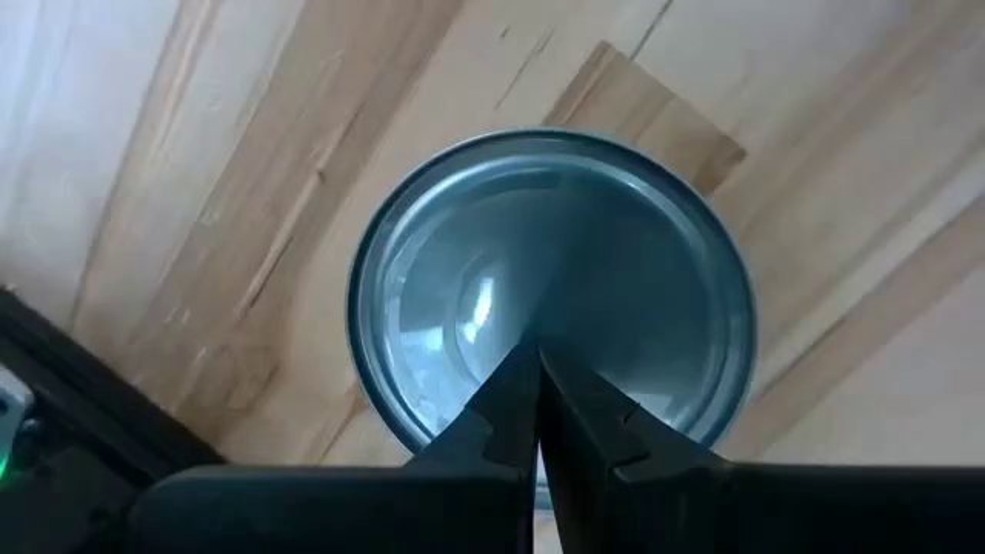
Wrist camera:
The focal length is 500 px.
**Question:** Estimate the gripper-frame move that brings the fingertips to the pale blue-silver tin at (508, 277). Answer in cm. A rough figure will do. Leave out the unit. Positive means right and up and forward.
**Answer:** (-1, +1, +2)

